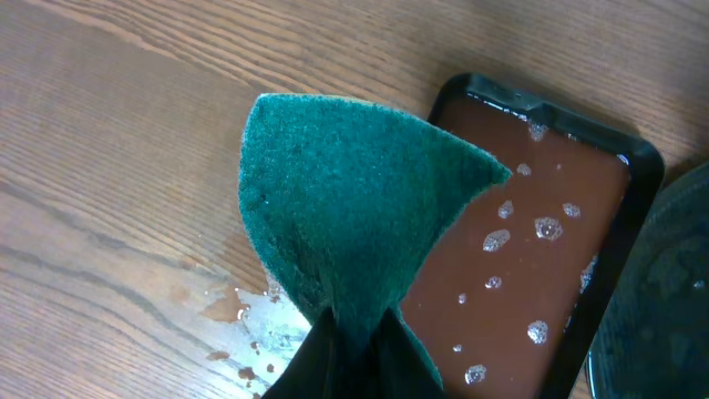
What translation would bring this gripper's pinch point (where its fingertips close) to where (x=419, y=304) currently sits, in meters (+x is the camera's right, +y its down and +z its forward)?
(0.056, 0.059, 0.224)

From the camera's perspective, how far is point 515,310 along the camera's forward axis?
31.1 centimetres

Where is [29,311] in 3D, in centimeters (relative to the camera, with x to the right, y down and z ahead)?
(-32.6, 11.2, 35.4)

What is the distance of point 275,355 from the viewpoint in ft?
1.093

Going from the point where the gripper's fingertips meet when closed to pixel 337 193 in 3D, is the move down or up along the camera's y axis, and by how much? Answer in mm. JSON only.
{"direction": "up", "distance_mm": 35}

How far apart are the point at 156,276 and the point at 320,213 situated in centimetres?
32.5

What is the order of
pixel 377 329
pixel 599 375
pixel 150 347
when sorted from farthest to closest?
pixel 150 347, pixel 599 375, pixel 377 329

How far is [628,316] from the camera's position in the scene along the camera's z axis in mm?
306

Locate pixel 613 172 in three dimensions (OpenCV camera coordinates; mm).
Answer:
(221, -24, 309)

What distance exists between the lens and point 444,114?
12.72 inches

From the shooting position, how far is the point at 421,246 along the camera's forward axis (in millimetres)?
87

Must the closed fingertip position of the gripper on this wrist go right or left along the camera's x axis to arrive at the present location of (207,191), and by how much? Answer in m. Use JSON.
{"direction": "left", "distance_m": 0.144}

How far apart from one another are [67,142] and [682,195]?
22.76 inches

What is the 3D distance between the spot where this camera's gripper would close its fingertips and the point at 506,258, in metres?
0.256

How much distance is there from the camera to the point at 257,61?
1.148 ft

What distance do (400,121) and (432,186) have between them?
18mm

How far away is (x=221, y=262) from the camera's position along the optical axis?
342 mm

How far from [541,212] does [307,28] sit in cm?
27.6

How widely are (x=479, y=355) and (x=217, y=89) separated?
13.66 inches

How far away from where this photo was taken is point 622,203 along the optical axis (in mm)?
306

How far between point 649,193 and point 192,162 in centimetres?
39.9

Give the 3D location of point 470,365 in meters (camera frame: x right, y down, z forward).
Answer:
(0.099, 0.145, 0.313)

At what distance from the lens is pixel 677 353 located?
30.2cm

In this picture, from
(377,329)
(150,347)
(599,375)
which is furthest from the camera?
(150,347)

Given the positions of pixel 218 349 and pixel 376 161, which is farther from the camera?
pixel 218 349

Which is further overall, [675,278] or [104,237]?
[104,237]
